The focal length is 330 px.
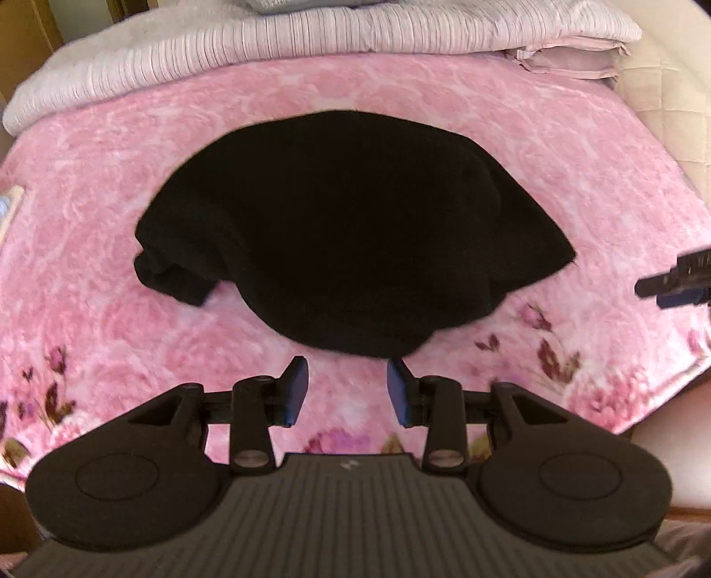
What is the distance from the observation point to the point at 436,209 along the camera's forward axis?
32.8 centimetres

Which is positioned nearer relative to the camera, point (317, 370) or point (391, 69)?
point (317, 370)

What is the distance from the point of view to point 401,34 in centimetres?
60.3

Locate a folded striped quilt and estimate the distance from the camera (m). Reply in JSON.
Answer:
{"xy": [267, 49], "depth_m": 0.594}

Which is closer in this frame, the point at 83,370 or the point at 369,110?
the point at 83,370

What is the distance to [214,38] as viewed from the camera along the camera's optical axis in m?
0.55

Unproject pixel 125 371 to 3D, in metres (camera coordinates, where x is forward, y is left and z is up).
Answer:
(0.319, 0.266, -0.103)

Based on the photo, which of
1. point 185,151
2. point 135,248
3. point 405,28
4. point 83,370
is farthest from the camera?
point 405,28

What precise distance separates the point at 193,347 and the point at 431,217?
294 mm

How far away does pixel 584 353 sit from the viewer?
0.34 meters

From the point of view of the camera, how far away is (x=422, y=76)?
2.019 ft

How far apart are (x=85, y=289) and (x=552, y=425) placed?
0.53 meters

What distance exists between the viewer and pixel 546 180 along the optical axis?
0.49 metres

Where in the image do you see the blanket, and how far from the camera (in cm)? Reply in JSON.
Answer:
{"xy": [556, 147], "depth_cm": 53.4}

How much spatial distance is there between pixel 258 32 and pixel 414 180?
0.57 meters

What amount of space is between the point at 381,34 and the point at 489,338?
690 millimetres

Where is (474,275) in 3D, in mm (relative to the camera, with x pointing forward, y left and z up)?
(323, -129, 10)

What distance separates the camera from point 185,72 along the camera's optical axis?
59.6 cm

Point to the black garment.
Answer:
(351, 231)

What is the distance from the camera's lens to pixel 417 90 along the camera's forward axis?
1.931ft
